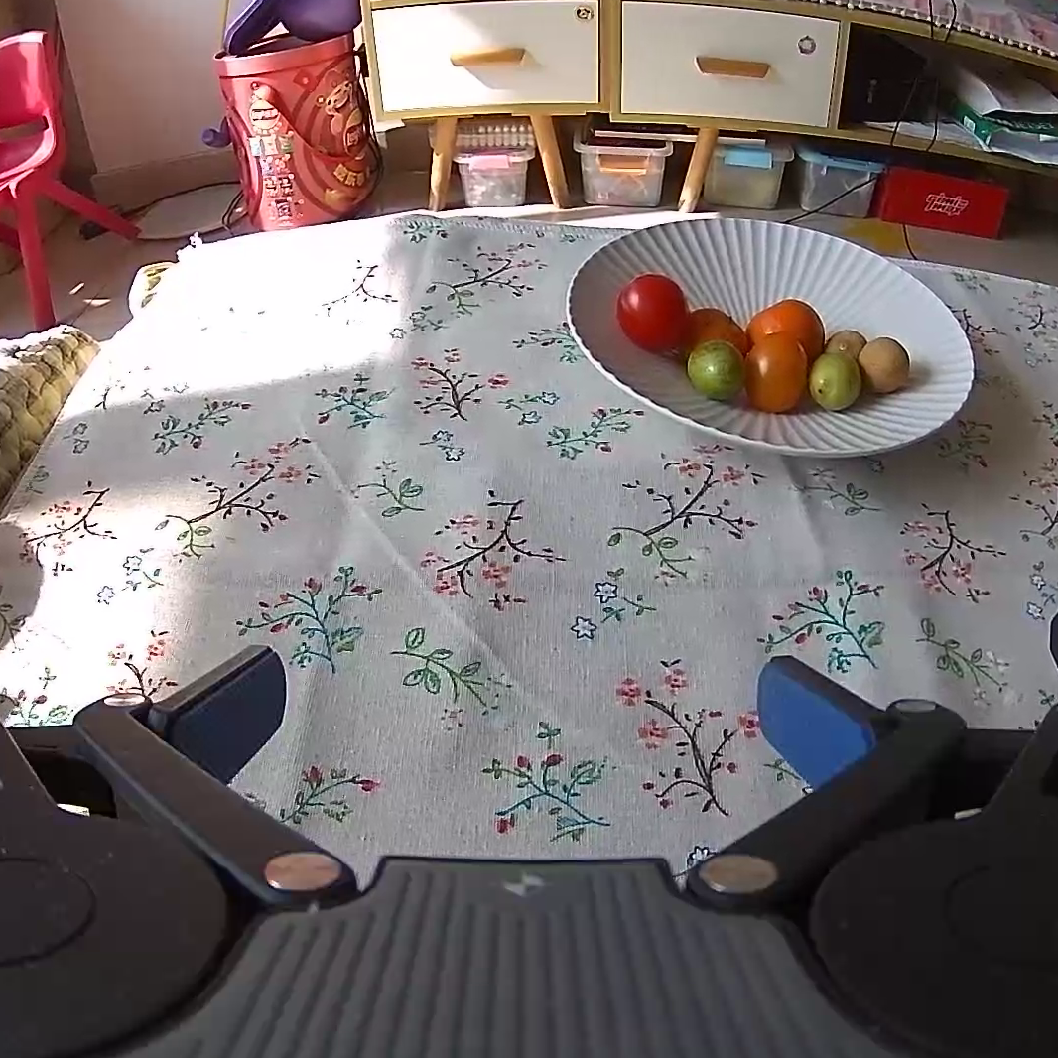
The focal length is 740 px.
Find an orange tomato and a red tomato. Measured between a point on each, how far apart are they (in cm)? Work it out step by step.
Orange tomato: at (779, 365), depth ≈ 32.1 cm
Red tomato: at (652, 308), depth ≈ 33.5 cm
Gap in the image plane ≈ 6.3 cm
Depth gap = 33.5 - 32.1 = 1.4 cm
Straight-line distance = sqrt(gap in the image plane^2 + depth gap^2) = sqrt(6.3^2 + 1.4^2) = 6.5 cm
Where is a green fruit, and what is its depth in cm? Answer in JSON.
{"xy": [713, 361], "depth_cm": 32.0}
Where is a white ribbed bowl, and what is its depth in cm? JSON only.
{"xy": [729, 263], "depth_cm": 40.9}
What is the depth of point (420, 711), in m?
0.246
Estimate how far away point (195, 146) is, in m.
1.382
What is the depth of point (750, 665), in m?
0.257
